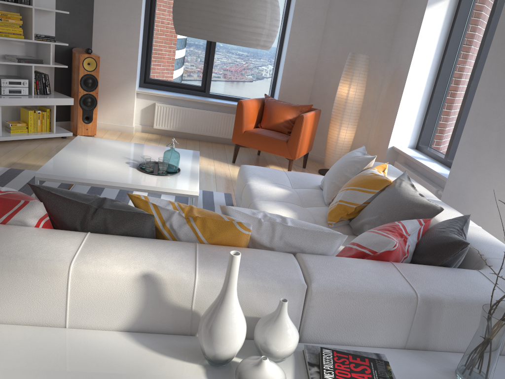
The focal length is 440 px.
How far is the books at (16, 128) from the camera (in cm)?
497.4
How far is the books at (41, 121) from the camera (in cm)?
516.0
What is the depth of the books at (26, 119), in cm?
506.0
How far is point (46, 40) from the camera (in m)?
4.953
